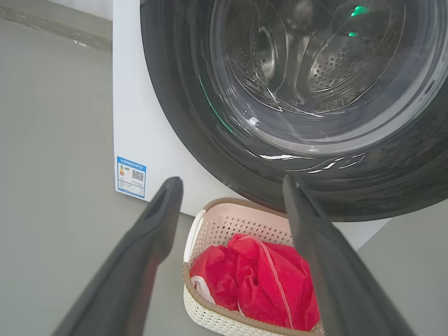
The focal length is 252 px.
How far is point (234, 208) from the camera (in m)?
0.544
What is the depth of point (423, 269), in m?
0.778
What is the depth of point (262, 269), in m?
0.496
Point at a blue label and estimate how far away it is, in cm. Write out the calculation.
Location: (131, 177)
Edge pixels: (116, 177), (145, 178)
Apparent span = sqrt((145 - 116)^2 + (178 - 177)^2) = 29 px
Physical span: about 7.2 cm
Depth = focal length * physical span / apparent span = 252 * 7.2 / 29 = 62.6 cm
